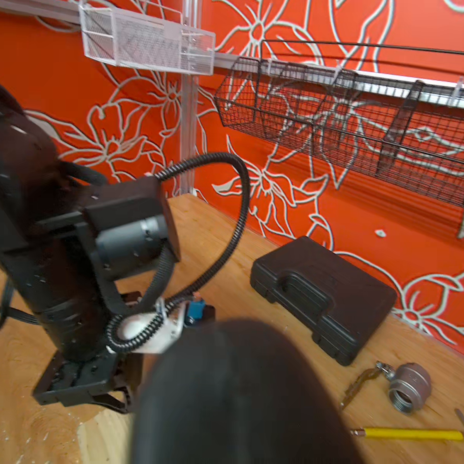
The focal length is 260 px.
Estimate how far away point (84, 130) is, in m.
0.640
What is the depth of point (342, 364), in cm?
42.5
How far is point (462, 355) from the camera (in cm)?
49.6
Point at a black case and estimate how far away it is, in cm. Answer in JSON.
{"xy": [330, 294], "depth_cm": 47.2}
